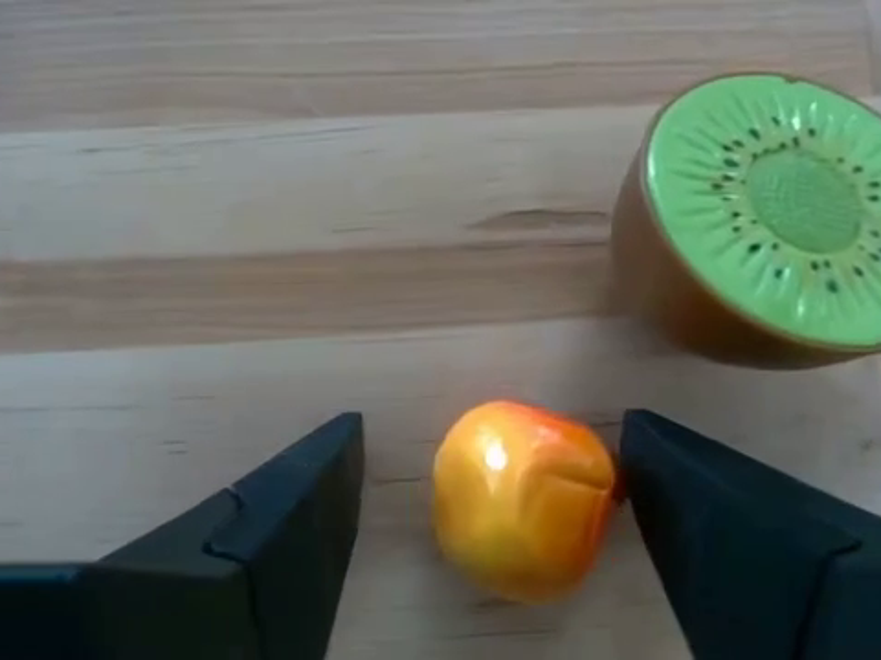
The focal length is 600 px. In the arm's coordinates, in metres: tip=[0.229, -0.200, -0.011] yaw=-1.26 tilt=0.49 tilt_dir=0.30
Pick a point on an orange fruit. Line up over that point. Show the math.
Orange fruit: pixel (522, 499)
Spot straight below the gripper: (503, 430)
Offset right in the image: about 0.000 m
Offset up in the image: about -0.009 m
Image right, in the arm's axes = (cos(yaw), sin(yaw)) = (cos(-1.26), sin(-1.26)) = (0.306, -0.952)
Image up, in the arm's axes = (-sin(yaw), cos(yaw)) = (0.952, 0.306)
Move = offset right * image right + offset up * image up = 0.000 * (0.306, -0.952) + (-0.009) * (0.952, 0.306) = (-0.009, -0.003) m
Goal = tip + move = (0.229, -0.200) + (-0.009, -0.003) = (0.220, -0.203) m
Length of the move = sqrt((-0.009)^2 + (-0.003)^2) = 0.009 m
Already lined up (within 0.02 m)? 0.009 < 0.02, so yes
